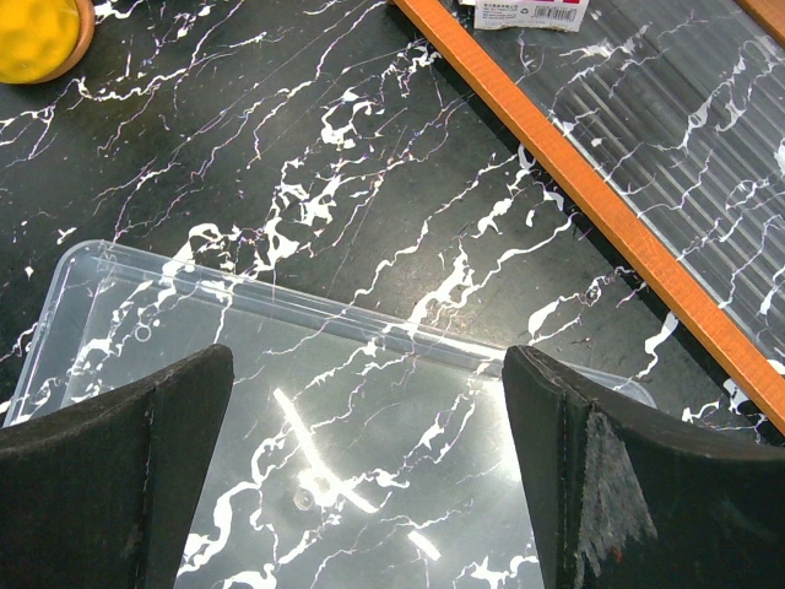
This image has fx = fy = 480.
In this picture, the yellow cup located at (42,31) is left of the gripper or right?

That's left.

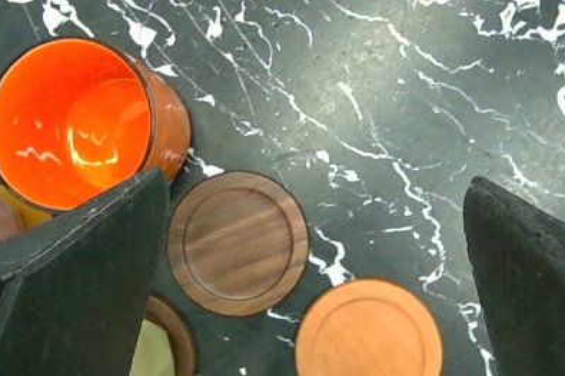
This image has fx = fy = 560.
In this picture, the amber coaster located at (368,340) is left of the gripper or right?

That's right.

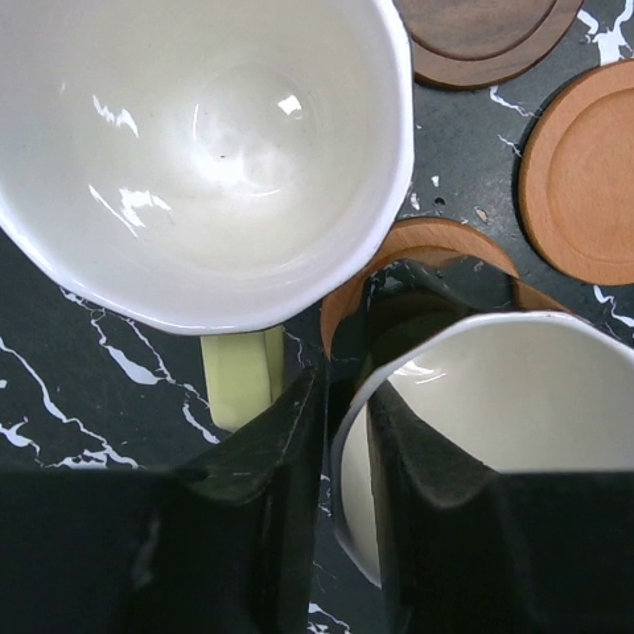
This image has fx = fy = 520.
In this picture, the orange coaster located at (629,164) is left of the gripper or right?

That's right.

